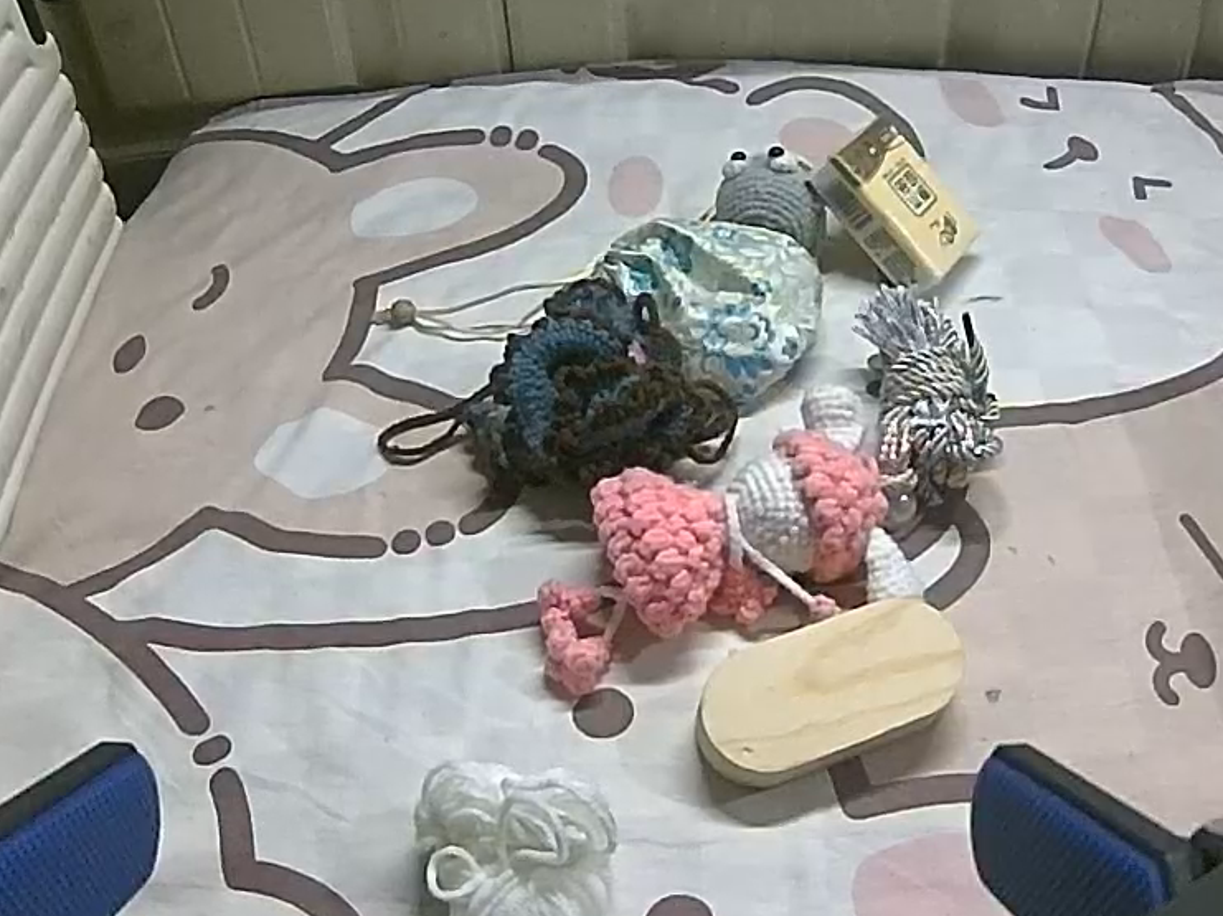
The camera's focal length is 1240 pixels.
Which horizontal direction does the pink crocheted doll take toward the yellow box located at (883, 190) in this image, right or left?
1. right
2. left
1
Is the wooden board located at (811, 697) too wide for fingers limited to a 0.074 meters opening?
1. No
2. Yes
1
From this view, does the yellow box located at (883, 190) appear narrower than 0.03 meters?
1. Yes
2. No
2
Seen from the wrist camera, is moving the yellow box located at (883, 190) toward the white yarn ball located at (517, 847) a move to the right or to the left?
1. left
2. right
1
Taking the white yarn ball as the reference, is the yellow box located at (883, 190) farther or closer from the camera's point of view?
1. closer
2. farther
2
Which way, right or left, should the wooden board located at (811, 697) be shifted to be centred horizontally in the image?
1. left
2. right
1
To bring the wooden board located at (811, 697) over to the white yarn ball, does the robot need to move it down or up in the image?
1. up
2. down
2
